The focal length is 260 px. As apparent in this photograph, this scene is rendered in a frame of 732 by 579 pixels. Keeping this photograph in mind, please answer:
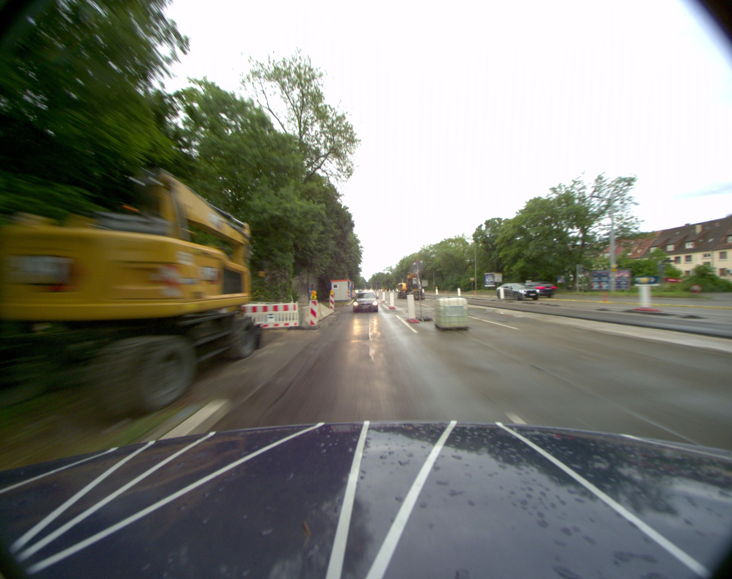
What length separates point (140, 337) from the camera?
4251 millimetres

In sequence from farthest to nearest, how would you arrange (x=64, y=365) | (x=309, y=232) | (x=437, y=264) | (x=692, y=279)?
(x=437, y=264), (x=692, y=279), (x=309, y=232), (x=64, y=365)

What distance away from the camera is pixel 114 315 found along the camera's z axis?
3435mm

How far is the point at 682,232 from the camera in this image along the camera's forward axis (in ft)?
172

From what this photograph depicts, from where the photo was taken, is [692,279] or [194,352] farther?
[692,279]

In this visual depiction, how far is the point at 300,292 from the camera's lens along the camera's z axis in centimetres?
2730

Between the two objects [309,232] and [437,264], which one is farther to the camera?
[437,264]

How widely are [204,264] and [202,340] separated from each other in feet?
4.70

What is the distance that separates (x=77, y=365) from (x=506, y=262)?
160ft

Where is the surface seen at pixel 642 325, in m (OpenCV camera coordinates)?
(10.23, 1.22, 9.55)

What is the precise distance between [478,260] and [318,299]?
50.1 metres

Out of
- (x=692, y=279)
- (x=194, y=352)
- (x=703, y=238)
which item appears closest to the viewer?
(x=194, y=352)

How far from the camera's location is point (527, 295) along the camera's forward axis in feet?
79.6

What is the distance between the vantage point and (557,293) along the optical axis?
2529 cm

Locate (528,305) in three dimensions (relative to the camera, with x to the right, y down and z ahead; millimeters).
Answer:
(12411, 982, 19761)

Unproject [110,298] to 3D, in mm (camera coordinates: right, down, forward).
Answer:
(-3418, 81, 3418)

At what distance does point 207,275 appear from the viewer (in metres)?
4.59

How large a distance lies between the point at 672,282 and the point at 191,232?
47.2 m

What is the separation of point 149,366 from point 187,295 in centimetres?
126

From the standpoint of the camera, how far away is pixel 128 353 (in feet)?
11.6

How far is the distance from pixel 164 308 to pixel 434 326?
9.78 metres

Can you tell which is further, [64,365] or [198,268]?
[198,268]

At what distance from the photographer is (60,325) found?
10.6 feet
